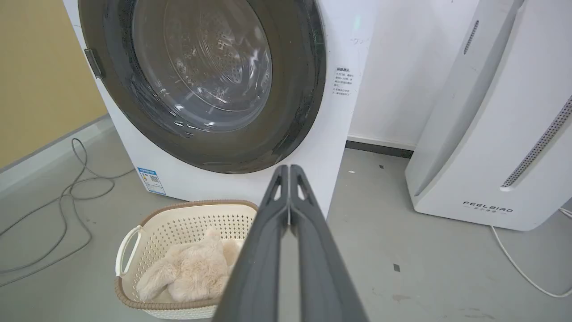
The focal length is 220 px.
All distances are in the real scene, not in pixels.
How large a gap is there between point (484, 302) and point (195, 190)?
2.746 ft

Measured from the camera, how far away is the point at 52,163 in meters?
0.904

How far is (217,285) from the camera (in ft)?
1.330

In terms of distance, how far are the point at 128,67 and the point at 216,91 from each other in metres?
0.190

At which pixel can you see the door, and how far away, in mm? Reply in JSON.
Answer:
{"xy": [294, 89], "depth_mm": 378}

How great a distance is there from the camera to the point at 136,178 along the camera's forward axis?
33.39 inches

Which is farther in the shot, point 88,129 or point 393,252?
point 88,129

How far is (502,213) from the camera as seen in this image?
0.647 metres

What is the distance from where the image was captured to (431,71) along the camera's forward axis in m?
0.761

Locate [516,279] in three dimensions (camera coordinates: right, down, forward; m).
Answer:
(0.642, 0.337, 0.568)

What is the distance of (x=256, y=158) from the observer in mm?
476

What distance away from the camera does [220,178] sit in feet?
1.990

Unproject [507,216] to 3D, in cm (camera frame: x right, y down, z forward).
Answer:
(68.9, 18.1, 64.9)

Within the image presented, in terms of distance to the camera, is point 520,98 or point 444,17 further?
point 444,17

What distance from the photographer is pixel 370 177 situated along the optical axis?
89.2 centimetres

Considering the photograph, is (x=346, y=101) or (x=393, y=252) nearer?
(x=346, y=101)

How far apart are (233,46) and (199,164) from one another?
11.06 inches

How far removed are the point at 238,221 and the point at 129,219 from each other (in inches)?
15.17
